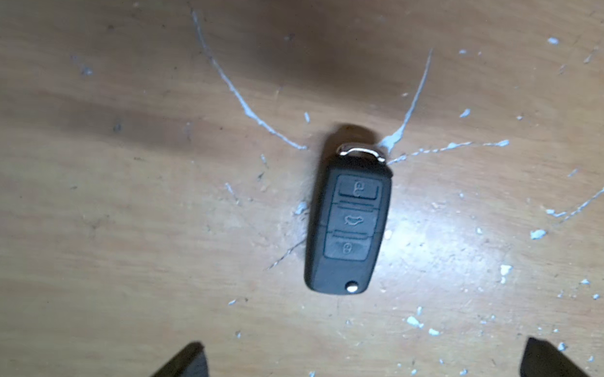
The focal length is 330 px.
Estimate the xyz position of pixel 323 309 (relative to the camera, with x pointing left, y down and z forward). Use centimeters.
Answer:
(-1.4, 6.2, 18.2)

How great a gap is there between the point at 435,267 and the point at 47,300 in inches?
7.59

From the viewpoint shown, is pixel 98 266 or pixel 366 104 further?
pixel 98 266

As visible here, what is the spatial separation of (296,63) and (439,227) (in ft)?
0.34

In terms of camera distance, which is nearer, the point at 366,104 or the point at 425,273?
the point at 366,104

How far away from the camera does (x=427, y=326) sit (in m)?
0.18

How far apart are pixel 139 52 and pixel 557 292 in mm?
243

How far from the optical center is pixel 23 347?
19.5 cm

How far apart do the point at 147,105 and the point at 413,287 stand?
15.3cm

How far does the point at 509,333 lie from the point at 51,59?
261mm

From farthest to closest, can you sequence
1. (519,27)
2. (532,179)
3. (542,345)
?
1. (532,179)
2. (519,27)
3. (542,345)

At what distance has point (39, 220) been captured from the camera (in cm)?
16.7

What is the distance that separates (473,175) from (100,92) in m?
0.17

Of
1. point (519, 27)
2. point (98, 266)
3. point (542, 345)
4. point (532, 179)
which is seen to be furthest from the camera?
point (98, 266)

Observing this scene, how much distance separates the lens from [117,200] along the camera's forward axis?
16.3cm

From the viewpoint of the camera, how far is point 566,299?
0.577 feet

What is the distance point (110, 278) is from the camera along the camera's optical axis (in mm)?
178

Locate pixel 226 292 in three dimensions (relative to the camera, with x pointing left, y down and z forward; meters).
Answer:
(0.036, 0.050, 0.180)

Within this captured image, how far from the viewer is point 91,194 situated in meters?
0.16

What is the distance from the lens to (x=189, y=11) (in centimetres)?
13.2

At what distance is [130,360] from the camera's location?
0.648 ft

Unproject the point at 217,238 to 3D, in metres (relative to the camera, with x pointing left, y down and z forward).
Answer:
(0.038, 0.022, 0.168)
